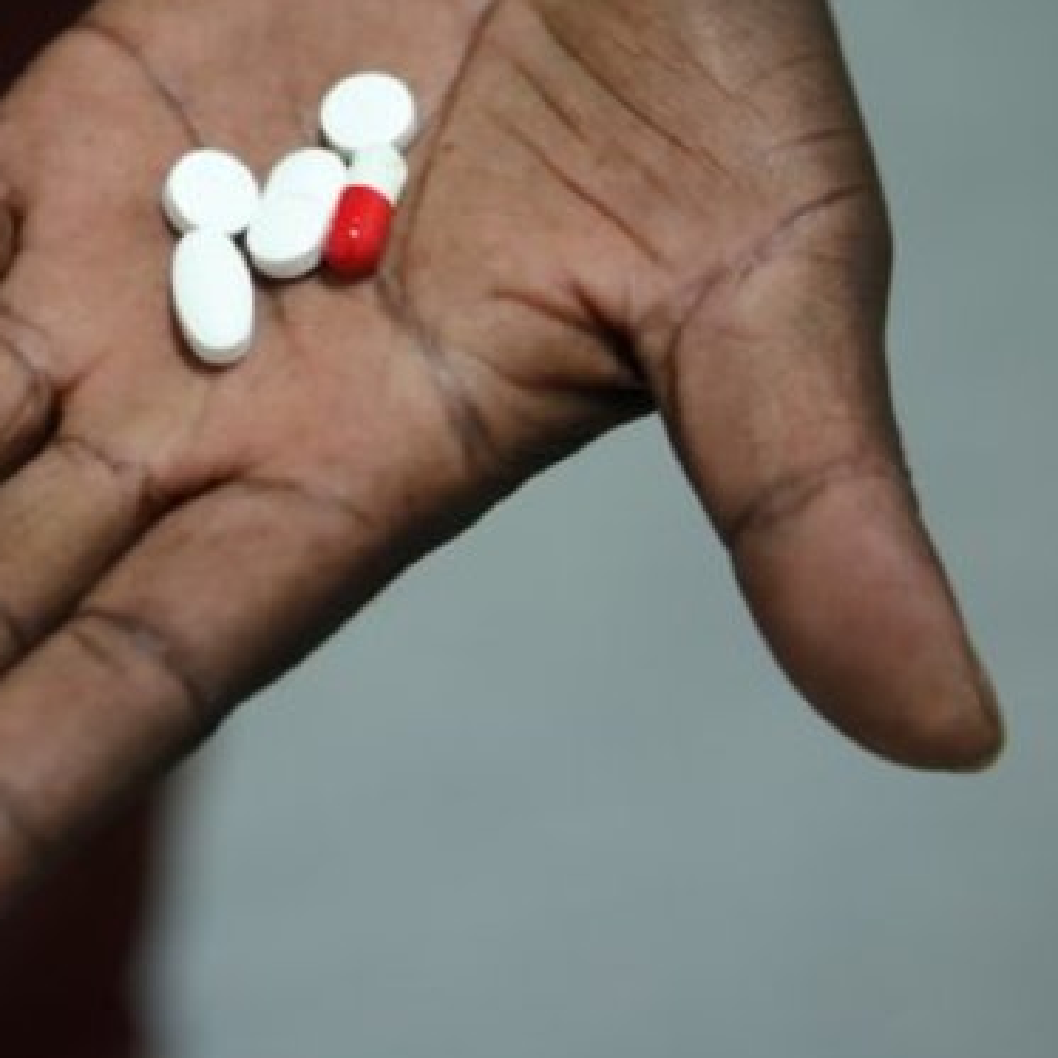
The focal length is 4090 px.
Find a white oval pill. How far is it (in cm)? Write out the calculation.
Pixel: (214, 296)
Edge pixels: (202, 228), (225, 364)
Size in pixels = √((225 − 202)² + (364 − 228)²) = 138 px
Real size ≈ 1.6 cm
Depth = focal length × real size / size in pixels = 4090 × 1.6 / 138 = 47.4 cm
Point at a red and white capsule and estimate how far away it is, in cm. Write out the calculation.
Pixel: (367, 211)
Edge pixels: (341, 276), (390, 143)
Size in pixels = √((390 − 341)² + (276 − 143)²) = 142 px
Real size ≈ 1.6 cm
Depth = focal length × real size / size in pixels = 4090 × 1.6 / 142 = 46.1 cm
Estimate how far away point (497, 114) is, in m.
0.480
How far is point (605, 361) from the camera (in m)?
0.456
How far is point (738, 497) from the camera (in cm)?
43.0
